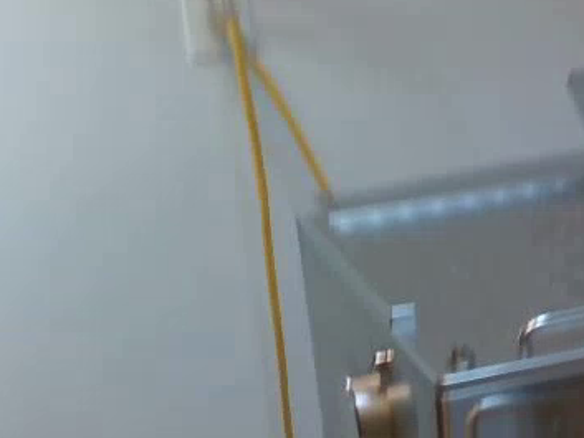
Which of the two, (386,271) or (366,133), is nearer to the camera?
(386,271)

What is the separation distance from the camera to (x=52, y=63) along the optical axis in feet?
3.76

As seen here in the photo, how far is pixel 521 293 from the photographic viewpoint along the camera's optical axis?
1.305 feet

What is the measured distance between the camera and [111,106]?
117.2cm

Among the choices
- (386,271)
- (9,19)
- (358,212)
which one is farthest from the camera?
(9,19)

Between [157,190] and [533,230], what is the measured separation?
30.44 inches

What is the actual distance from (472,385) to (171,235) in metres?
0.90

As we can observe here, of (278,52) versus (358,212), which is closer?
(358,212)

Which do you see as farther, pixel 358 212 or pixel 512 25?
pixel 512 25

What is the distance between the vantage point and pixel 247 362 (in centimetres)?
125.1

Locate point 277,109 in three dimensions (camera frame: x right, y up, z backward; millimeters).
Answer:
(-18, 131, -1222)

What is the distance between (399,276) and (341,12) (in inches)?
32.85

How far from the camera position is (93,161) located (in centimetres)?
117.5

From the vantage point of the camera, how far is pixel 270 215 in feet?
4.06

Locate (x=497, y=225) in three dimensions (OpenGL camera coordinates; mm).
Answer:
(101, -3, -496)

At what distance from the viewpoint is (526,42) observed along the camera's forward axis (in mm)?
1287

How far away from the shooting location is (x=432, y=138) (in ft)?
4.19

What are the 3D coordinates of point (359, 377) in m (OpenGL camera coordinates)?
(0.029, -0.067, -0.421)

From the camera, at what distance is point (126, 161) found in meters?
1.19

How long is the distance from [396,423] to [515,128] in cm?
95.3

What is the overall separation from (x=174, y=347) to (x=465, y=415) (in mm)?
919

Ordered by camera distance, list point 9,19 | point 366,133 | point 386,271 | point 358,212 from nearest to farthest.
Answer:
point 386,271
point 358,212
point 9,19
point 366,133

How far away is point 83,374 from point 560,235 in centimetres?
85.3
